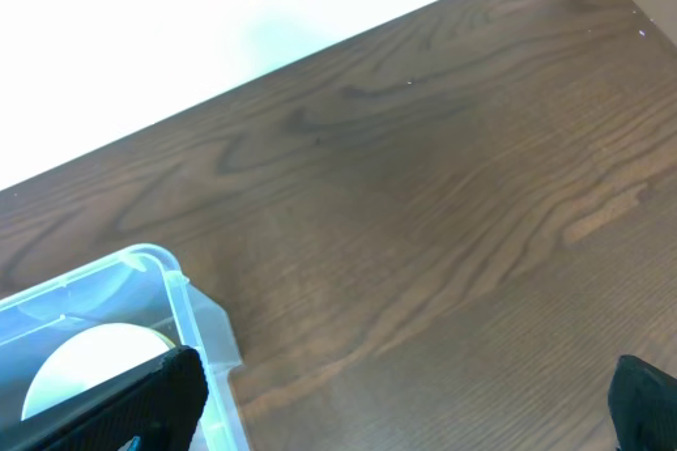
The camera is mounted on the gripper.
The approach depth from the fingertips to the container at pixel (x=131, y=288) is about 20.4 centimetres.
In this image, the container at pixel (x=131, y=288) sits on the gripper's left.
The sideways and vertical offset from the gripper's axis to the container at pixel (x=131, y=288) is 21.0 centimetres to the left and 10.3 centimetres down.
